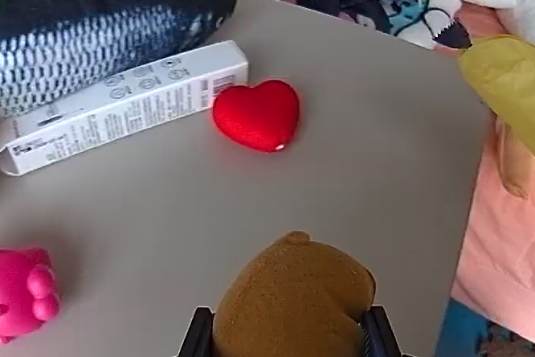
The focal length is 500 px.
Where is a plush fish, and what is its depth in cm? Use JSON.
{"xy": [42, 40], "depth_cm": 20.1}
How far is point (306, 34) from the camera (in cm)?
33.7
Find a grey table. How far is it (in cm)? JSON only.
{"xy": [355, 88], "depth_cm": 30.7}
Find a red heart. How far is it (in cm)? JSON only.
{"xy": [256, 112], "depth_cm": 25.5}
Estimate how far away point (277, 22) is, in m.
0.342
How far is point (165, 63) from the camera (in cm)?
26.3
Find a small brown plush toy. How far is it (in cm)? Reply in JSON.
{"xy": [295, 326], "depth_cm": 10.5}
